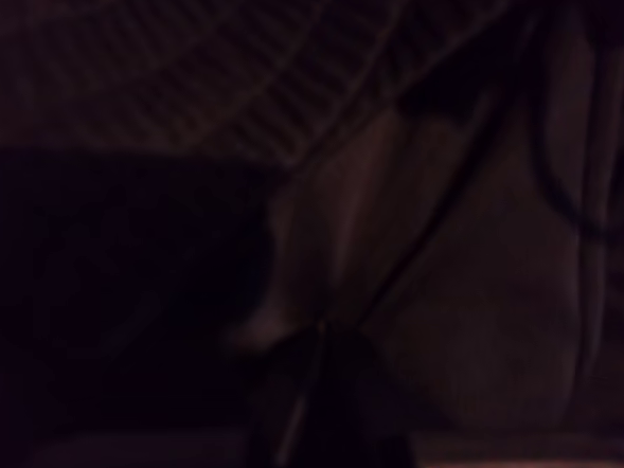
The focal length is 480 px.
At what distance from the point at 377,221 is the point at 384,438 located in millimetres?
74

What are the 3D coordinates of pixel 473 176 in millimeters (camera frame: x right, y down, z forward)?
(47, -17, 139)

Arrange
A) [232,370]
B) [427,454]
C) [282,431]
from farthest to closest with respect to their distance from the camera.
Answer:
[232,370]
[282,431]
[427,454]

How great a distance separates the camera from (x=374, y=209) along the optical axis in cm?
13.5

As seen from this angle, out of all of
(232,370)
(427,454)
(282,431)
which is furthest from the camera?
(232,370)

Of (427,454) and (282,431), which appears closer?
(427,454)

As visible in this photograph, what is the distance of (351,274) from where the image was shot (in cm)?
13.7

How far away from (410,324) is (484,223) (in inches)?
1.44

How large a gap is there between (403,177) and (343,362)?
5.7cm

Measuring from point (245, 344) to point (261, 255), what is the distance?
0.03 meters

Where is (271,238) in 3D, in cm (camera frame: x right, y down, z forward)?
(-1.1, 0.1, 12.6)

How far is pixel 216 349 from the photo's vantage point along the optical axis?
12.9cm

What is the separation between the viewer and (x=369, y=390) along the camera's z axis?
0.09 meters

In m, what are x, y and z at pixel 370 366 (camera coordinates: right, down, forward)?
(0.012, 0.029, 0.102)

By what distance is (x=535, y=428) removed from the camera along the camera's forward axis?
0.456ft

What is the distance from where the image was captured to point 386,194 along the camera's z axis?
0.444 ft

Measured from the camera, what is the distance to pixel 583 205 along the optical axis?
138 millimetres

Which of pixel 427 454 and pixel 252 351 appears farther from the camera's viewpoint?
pixel 252 351

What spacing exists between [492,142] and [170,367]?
4.28 inches

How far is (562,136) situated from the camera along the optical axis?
0.442 ft

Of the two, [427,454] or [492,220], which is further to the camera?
[492,220]

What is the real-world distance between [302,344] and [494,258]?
63mm

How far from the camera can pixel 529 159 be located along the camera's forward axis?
0.14 meters
